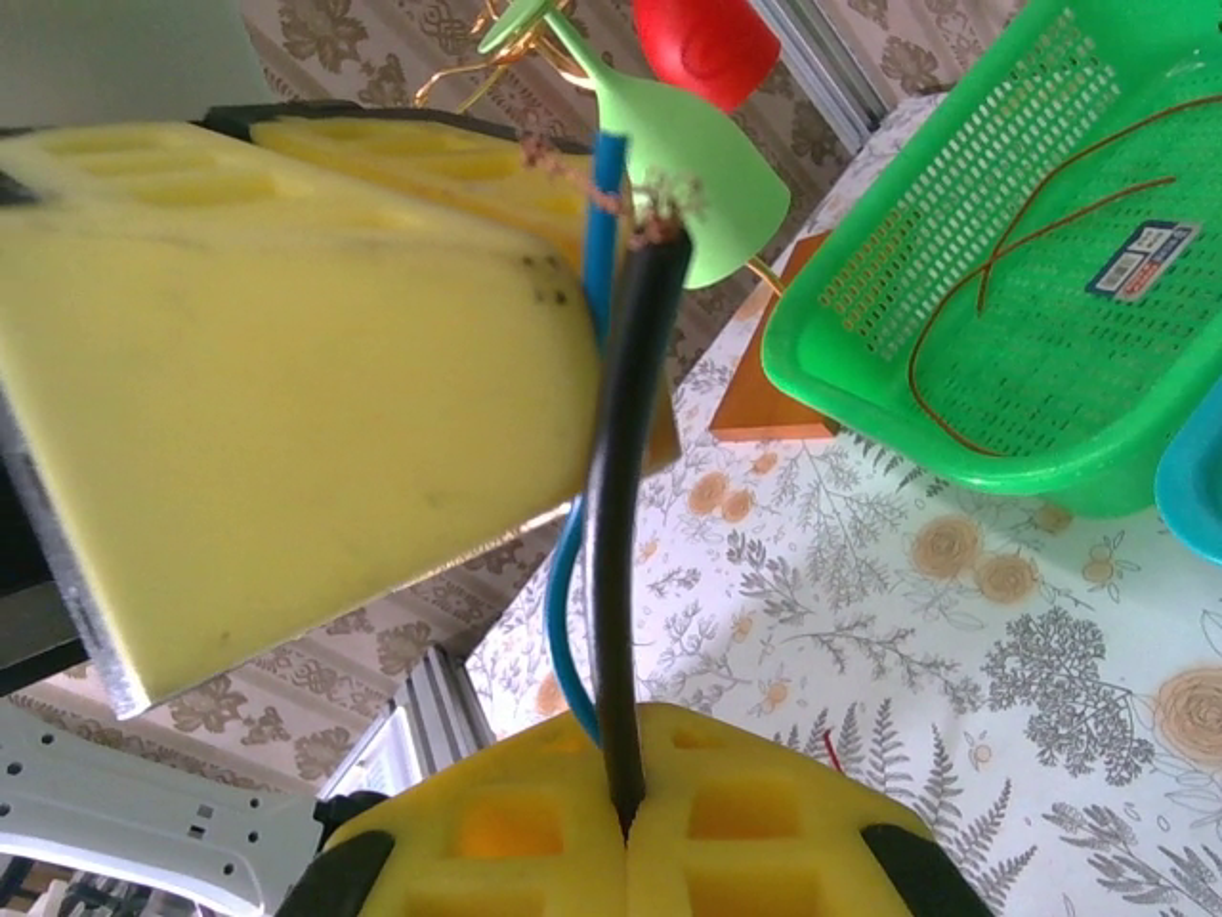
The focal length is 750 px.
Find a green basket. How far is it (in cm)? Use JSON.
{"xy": [1072, 381], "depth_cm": 41.4}
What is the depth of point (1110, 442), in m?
0.278
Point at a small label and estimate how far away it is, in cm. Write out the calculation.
Location: (1152, 249)
Opposite edges: (1107, 297), (1178, 222)
Apparent size = √((1178 − 1107)² + (297 − 222)²) = 103 px
Actual size ≈ 5.7 cm
Distance = focal length × actual size ÷ apparent size = 750 × 5.7 ÷ 103 = 41.5 cm
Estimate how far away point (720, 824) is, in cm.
7.4
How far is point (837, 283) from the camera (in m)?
0.493
